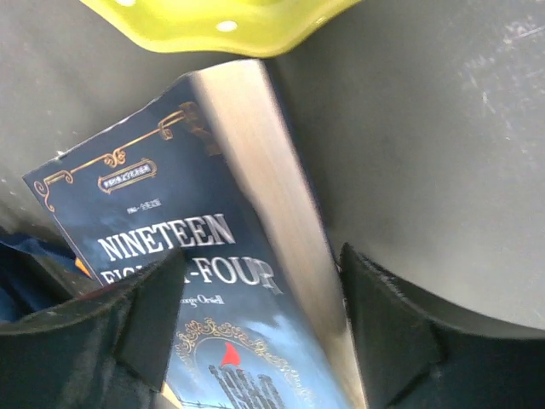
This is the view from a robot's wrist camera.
Input: the green dotted plate at (222, 20) vs the point at (86, 164), which is further away
Output: The point at (86, 164)
Input: Is it the case that the point at (163, 116) is closer to the camera than the blue book at (197, 282)? (yes/no)
Output: Yes
Input: the depth at the point at (377, 136)?
Output: 13.2 cm
Input: Say which is nearer to the lens: the point at (146, 124) or the point at (75, 49).
Output: The point at (146, 124)
